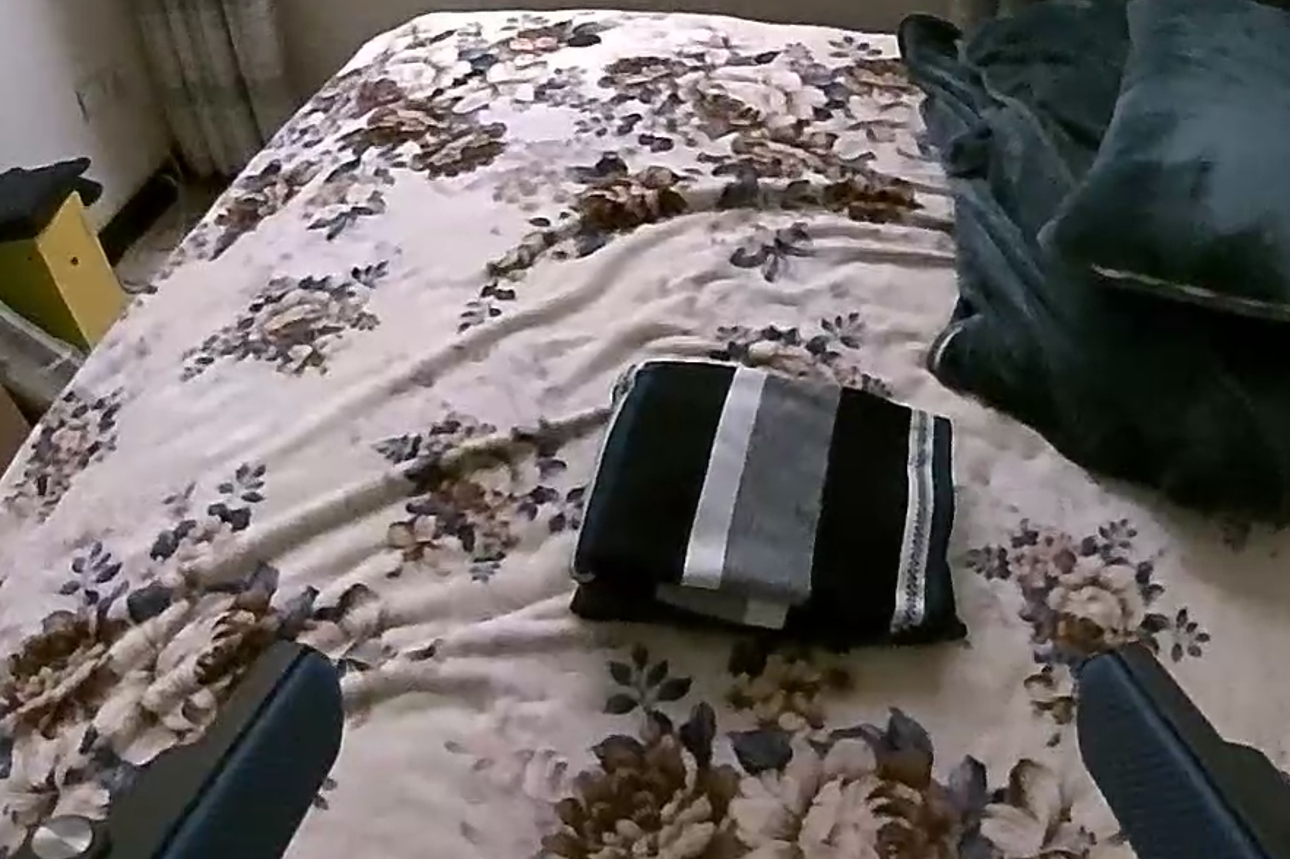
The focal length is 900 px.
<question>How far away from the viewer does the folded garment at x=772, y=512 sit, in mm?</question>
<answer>The depth is 710 mm.</answer>
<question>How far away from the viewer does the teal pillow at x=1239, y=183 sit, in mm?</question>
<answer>The depth is 753 mm.</answer>
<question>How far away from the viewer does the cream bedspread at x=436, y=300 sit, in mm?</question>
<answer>The depth is 986 mm.</answer>
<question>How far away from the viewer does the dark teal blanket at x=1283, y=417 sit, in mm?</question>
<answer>The depth is 700 mm.</answer>
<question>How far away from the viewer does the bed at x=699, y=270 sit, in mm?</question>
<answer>The depth is 1022 mm.</answer>
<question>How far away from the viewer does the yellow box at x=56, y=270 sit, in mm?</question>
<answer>The depth is 1368 mm.</answer>
